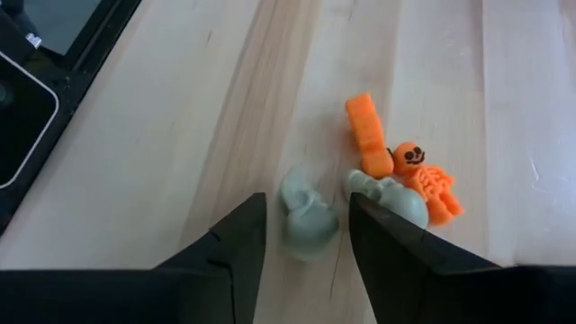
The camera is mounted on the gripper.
Depth to the spot at pixel column 101, row 106, please. [inches]
Around 5.3 in

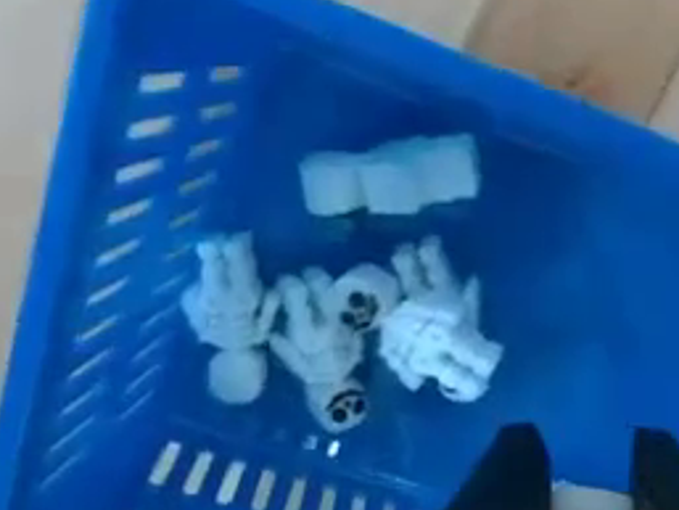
Depth to the spot at pixel column 498, row 339, please. [inches]
Around 7.2 in

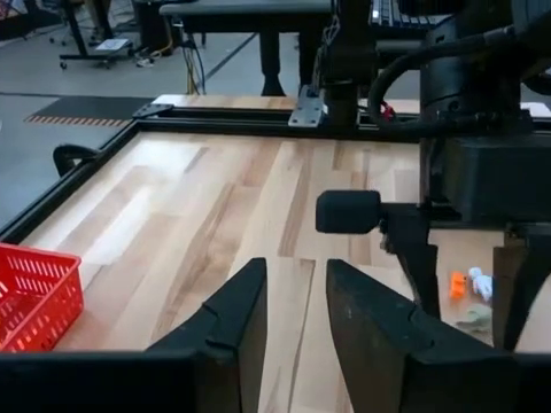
Depth to the spot at pixel column 18, row 178, please. [inches]
Around 87.1 in

